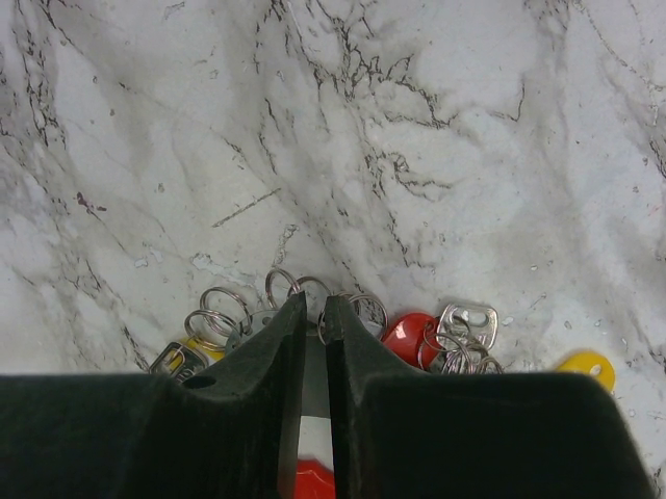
| Euclidean distance to the yellow key located at (588, 363) from fingertips (centimeters) | 11.5 |
